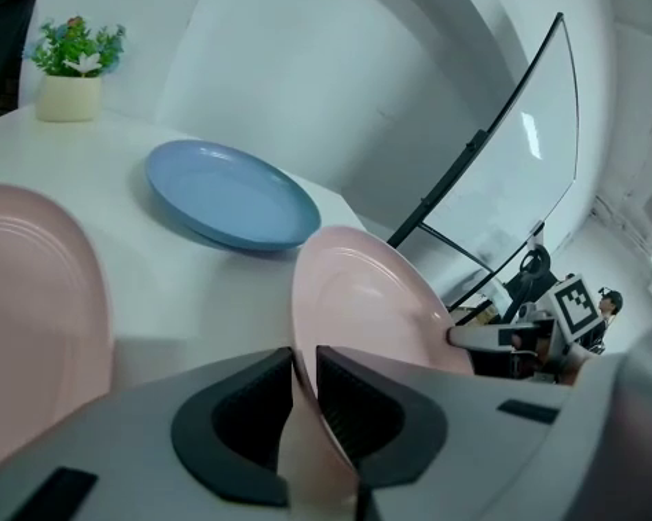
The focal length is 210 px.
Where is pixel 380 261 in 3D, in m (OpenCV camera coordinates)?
(0.064, 0.002, 0.244)

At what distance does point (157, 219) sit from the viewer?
6.71 inches

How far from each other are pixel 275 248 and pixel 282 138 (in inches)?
20.84

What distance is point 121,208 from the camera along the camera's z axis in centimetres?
14.8

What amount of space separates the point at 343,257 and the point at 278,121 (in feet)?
1.845

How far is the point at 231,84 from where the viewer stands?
16.15 inches

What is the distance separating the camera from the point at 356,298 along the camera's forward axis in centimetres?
19.4

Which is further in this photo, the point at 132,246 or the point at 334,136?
the point at 334,136

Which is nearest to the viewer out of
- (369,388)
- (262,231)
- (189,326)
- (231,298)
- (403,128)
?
(369,388)

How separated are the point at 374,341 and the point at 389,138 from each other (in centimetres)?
76.3

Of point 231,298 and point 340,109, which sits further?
point 340,109

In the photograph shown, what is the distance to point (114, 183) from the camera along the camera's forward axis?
15.7 centimetres

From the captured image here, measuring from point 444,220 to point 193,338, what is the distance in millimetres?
746

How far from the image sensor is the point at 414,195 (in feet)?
3.103

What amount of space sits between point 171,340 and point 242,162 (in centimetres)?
32.0

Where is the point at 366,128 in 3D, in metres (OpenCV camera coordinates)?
(0.150, -0.457, 0.644)

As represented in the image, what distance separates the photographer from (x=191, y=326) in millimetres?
133

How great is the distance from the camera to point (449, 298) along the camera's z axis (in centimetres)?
219.8

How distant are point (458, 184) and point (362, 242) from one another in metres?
0.525

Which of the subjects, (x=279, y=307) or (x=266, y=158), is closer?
(x=279, y=307)

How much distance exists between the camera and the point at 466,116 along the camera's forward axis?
0.702 meters

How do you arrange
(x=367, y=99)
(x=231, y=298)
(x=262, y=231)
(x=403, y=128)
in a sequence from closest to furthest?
(x=231, y=298) → (x=262, y=231) → (x=367, y=99) → (x=403, y=128)

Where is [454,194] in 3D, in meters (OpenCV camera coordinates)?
(0.396, -0.195, 0.574)
